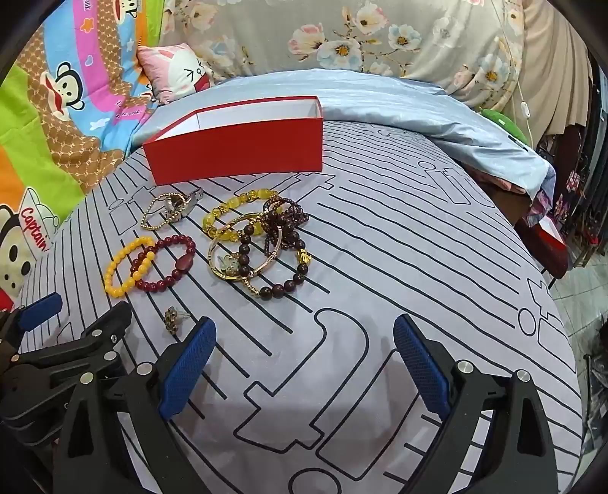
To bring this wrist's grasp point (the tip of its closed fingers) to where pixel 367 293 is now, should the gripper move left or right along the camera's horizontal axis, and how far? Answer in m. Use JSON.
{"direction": "right", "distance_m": 0.040}

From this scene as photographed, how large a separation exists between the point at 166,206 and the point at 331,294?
0.18 metres

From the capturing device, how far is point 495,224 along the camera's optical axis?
19.5cm

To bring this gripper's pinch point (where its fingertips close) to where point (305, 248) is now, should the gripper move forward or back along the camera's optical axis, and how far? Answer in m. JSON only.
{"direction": "forward", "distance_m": 0.053}

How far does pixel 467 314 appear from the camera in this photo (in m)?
0.13

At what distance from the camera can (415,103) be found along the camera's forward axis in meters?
0.55

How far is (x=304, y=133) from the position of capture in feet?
0.76

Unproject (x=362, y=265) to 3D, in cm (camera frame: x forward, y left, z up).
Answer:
(16.8, -4.1, -0.7)

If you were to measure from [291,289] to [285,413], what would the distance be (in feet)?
0.26

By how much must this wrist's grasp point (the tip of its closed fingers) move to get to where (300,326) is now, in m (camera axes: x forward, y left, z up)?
(0.008, 0.004, -0.006)

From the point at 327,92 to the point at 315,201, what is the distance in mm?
508

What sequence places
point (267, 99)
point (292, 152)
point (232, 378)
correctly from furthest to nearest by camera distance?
point (267, 99), point (292, 152), point (232, 378)

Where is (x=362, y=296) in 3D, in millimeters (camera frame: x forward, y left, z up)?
(150, -37, -27)

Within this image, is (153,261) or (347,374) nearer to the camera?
(347,374)

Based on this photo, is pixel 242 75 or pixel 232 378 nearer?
pixel 232 378

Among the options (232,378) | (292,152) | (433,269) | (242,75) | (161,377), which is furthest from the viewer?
(242,75)

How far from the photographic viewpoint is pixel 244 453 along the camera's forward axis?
0.08 meters

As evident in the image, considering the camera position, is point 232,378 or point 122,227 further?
point 122,227

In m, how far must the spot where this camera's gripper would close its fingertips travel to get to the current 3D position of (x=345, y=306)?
0.03

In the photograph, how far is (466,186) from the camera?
0.807ft

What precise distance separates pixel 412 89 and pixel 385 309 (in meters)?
1.15

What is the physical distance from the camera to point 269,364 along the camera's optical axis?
0.12m

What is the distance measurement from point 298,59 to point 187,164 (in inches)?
41.96

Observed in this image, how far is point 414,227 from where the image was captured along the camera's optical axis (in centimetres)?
19.3

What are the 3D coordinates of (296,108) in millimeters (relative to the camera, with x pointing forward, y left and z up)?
(356, 16, 258)

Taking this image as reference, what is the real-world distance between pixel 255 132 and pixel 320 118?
7.0cm

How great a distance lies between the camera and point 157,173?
256mm
